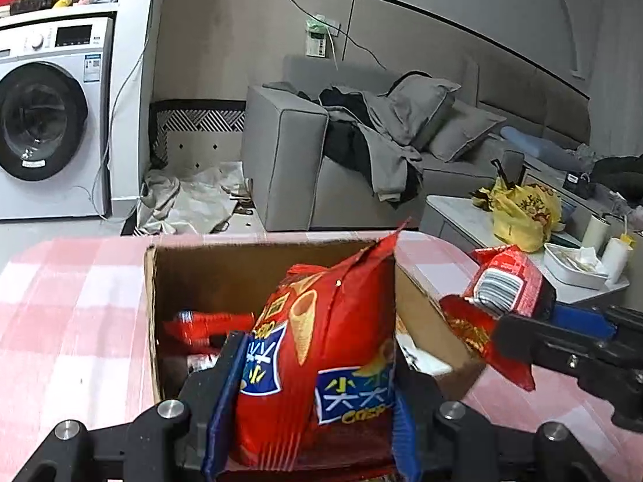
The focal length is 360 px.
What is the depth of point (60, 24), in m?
1.29
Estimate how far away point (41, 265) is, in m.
0.50
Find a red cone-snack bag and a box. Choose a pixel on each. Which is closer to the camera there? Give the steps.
Red cone-snack bag: pixel (314, 404), depth ≈ 8.4 cm
Box: pixel (213, 275), depth ≈ 38.8 cm
Compare the depths: 8.4 < 38.8
Closer to the camera: red cone-snack bag
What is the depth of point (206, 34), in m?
2.37
